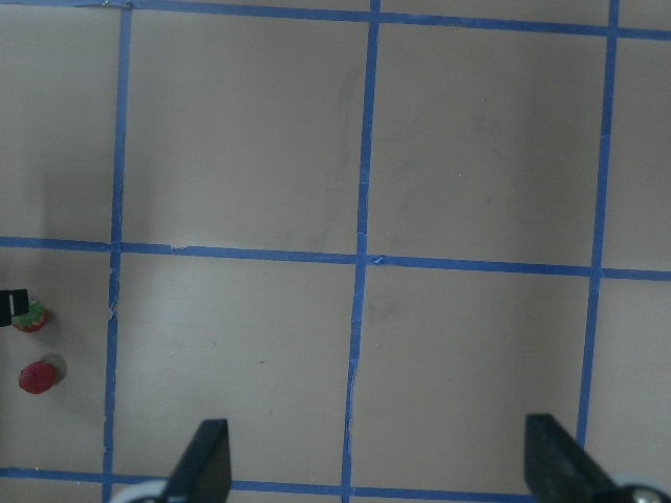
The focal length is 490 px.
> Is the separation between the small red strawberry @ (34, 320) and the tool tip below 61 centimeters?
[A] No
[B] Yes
B
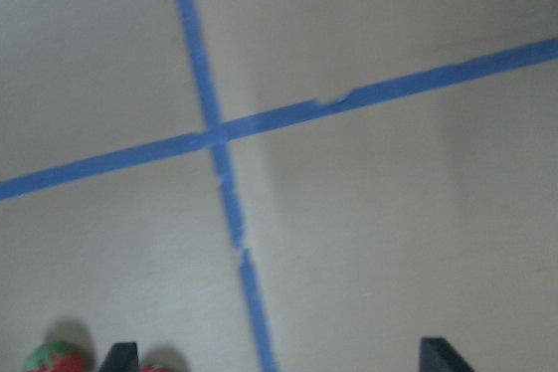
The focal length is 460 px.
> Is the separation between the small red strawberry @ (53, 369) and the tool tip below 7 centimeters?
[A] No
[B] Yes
A
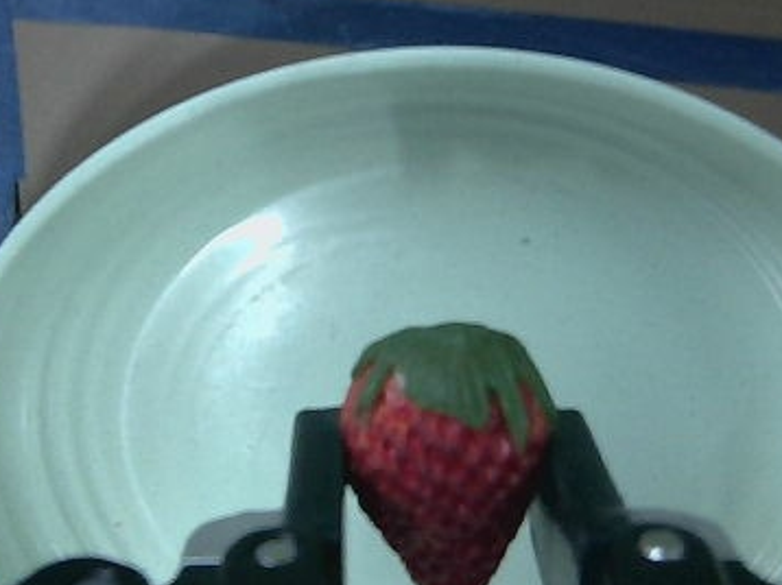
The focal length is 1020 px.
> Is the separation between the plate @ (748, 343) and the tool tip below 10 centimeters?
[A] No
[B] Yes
B
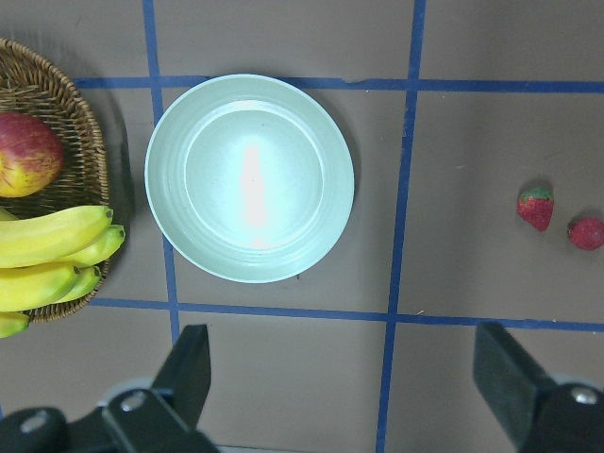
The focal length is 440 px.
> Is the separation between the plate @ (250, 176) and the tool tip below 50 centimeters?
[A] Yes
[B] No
A
